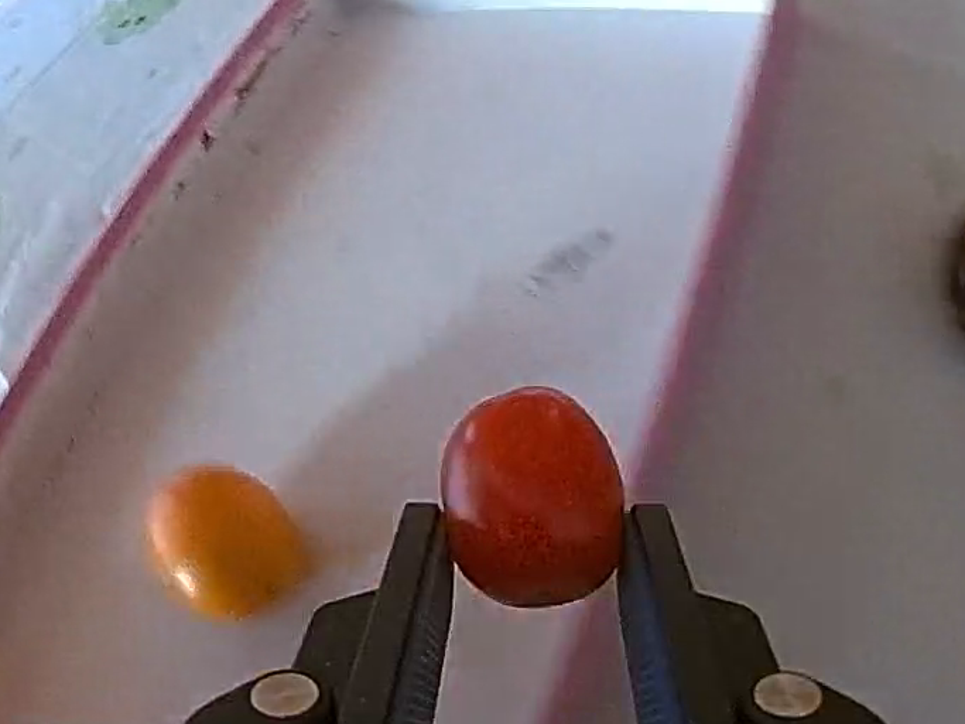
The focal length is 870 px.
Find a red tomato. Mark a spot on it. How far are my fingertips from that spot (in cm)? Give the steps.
Where the fingertips would meet: pixel (541, 537), depth ≈ 12.9 cm
Red tomato: pixel (534, 495), depth ≈ 11.3 cm
Ahead = object depth − fingertip depth = 11.3 − 12.9 = -1.6 cm
Right of the fingertips ≈ -0.1 cm
Down from the fingertips ≈ -1.0 cm
Straight-line distance = √(ahead² + right² + down²) = √((-1.6)² + (-0.1)² + (-1.0)²) = 1.9 cm
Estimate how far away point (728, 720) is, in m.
0.077
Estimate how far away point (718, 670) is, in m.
0.085
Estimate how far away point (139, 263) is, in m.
0.268
